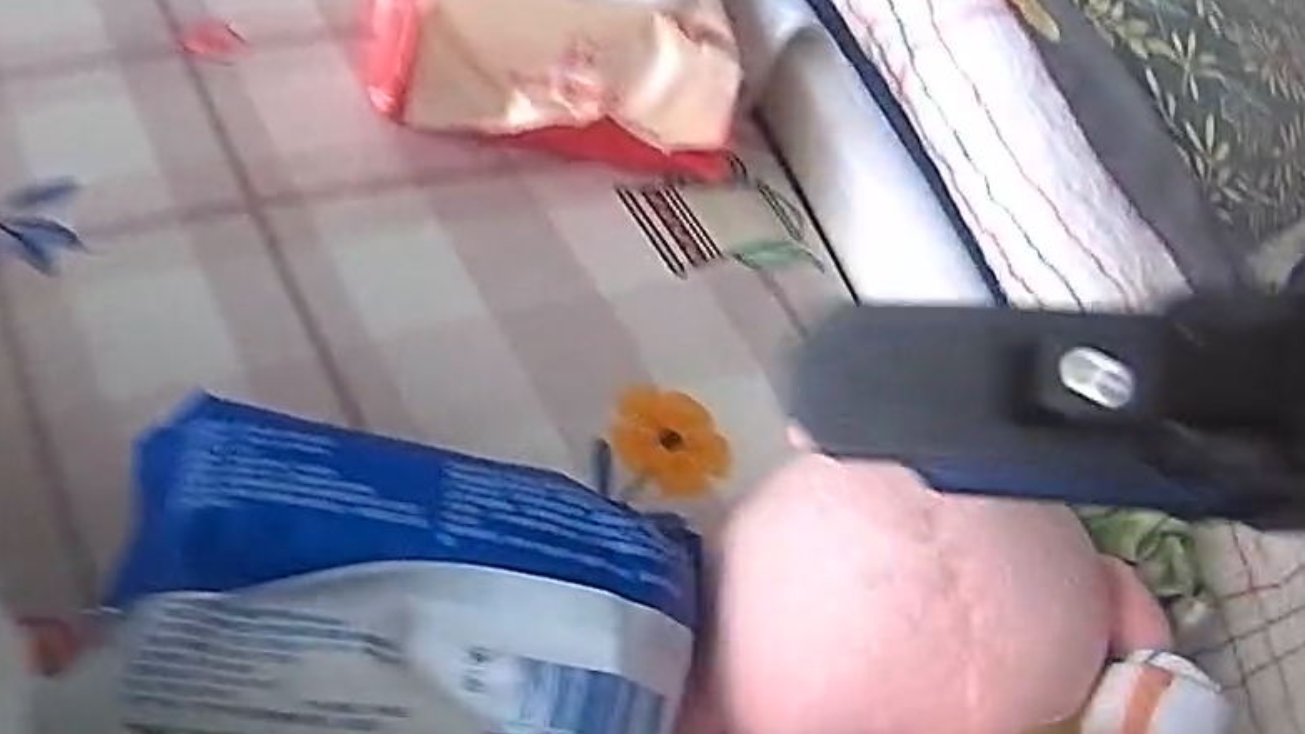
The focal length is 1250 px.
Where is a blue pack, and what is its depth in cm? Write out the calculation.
Location: (469, 639)
Edge pixels: (112, 581), (679, 706)
Size in the image = √((679 − 112)² + (706 − 581)²) = 581 px
Physical size ≈ 12.0 cm
Depth = focal length × physical size / size in the image = 1250 × 12.0 / 581 = 25.8 cm
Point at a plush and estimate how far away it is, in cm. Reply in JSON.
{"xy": [896, 624], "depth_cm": 25.8}
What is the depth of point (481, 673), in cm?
23.5
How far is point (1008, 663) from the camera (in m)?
0.257
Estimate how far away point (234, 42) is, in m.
0.378
